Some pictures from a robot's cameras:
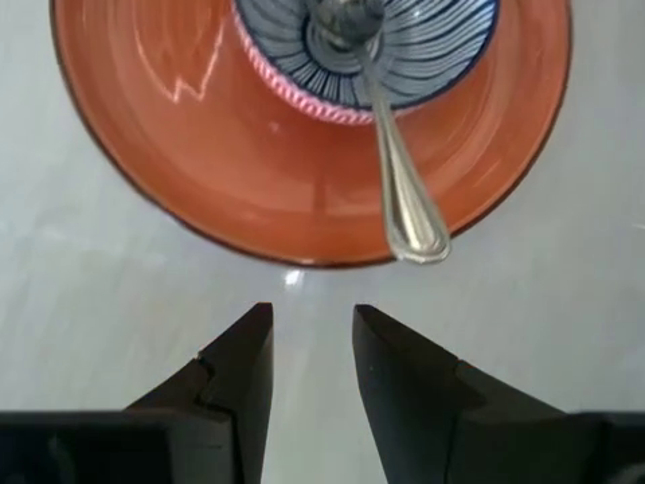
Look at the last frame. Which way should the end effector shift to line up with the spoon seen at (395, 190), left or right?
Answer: right
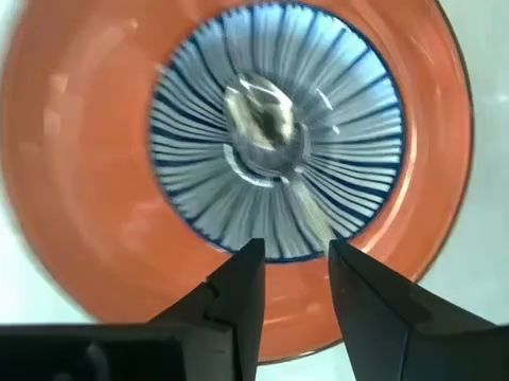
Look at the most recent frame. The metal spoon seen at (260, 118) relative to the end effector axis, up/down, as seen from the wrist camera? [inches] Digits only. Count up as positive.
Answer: 1
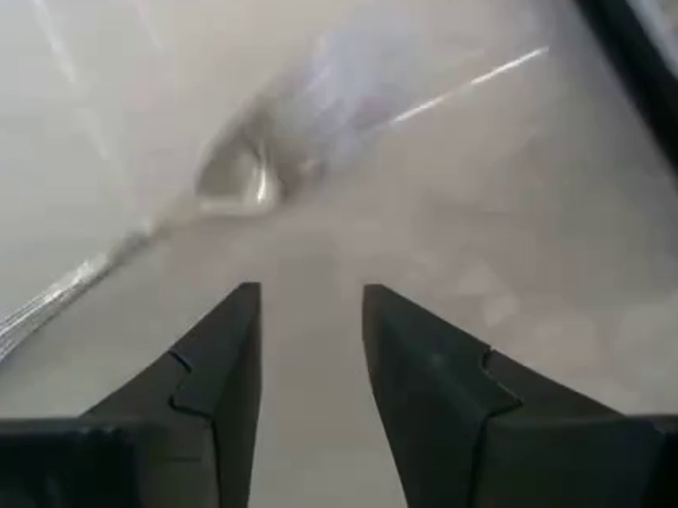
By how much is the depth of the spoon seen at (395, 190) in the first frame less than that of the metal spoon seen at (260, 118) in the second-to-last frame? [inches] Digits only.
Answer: 2
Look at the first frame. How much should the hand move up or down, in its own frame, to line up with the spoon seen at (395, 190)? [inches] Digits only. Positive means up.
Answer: 1
